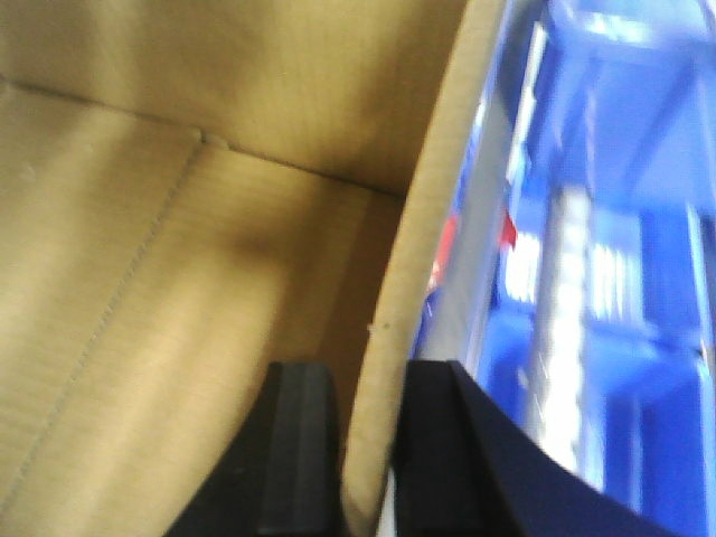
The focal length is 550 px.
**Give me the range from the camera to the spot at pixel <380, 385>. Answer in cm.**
~9.8 centimetres

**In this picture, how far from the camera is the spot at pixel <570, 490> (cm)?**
~7.0 centimetres

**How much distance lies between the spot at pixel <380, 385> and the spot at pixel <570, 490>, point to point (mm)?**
~36 millimetres

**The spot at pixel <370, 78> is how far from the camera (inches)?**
~10.0 inches

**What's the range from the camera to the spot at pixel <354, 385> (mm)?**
~278 millimetres

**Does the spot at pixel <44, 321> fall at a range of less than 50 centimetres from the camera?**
yes

